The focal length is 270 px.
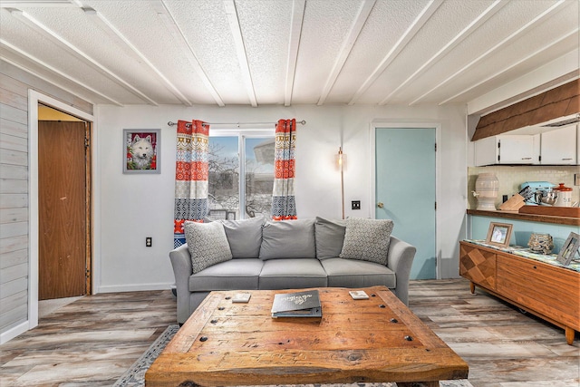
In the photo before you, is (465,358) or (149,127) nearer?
(465,358)

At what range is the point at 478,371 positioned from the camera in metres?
1.79

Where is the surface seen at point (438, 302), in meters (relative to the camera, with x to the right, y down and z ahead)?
(1.57, 1.15, 2.88)

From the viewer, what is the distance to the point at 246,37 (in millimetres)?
1999

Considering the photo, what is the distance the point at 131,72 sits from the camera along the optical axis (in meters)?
2.53

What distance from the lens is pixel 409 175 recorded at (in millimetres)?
3637

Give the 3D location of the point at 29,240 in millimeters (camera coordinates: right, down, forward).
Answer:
(-2349, 425, 2451)

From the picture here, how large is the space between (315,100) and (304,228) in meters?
1.60

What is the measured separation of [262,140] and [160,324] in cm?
238

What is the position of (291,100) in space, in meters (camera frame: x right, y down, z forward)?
(0.02, -1.15, 3.35)

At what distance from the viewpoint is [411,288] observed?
10.9 ft

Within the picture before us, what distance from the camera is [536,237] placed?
103 inches

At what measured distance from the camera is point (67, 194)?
3.23 m

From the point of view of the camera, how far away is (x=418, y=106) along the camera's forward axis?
3.63 meters

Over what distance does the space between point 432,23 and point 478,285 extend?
2752 millimetres

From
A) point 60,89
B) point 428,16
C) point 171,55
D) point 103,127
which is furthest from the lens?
point 103,127

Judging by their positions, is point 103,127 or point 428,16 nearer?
point 428,16

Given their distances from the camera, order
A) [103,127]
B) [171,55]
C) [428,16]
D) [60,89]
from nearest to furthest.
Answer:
[428,16]
[171,55]
[60,89]
[103,127]

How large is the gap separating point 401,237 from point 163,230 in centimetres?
310

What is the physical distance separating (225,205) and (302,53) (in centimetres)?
216

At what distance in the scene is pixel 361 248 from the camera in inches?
110

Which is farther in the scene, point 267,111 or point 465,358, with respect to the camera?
point 267,111

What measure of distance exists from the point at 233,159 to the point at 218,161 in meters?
0.20
